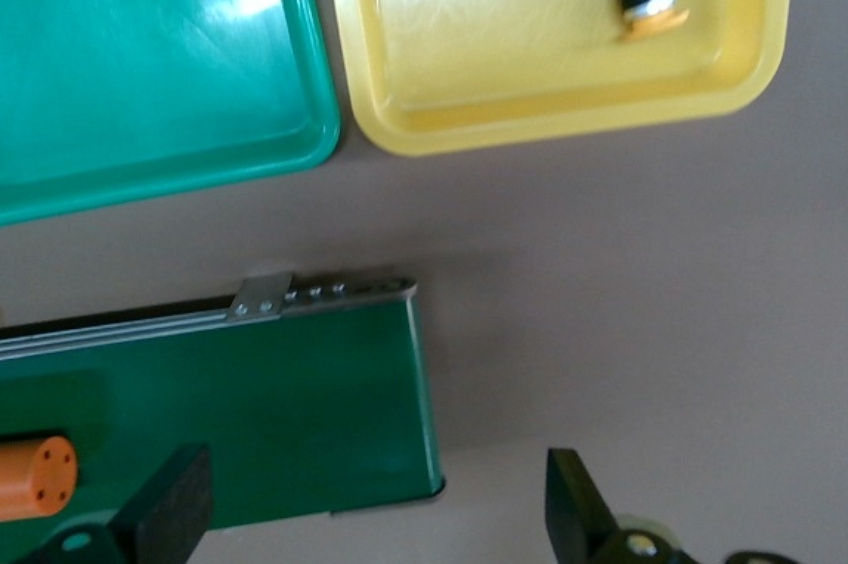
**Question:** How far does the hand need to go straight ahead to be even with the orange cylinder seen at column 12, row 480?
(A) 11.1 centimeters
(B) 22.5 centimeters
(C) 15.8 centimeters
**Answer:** (C) 15.8 centimeters

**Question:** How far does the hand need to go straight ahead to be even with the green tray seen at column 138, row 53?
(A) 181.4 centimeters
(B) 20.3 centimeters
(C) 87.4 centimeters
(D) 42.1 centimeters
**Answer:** (B) 20.3 centimeters

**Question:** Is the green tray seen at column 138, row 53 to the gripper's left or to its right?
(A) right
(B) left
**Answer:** (B) left

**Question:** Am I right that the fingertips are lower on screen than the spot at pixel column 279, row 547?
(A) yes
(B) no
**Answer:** (B) no

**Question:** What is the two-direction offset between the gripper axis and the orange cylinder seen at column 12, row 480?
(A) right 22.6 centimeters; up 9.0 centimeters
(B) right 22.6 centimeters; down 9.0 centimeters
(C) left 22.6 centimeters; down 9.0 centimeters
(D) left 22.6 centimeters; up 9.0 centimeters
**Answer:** (C) left 22.6 centimeters; down 9.0 centimeters

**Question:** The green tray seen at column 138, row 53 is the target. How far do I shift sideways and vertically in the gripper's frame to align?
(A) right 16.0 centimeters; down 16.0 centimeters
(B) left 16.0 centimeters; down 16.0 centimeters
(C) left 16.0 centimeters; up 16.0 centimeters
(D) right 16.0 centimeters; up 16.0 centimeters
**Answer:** (C) left 16.0 centimeters; up 16.0 centimeters

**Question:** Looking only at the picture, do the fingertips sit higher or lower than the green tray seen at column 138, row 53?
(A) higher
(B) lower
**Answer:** (B) lower

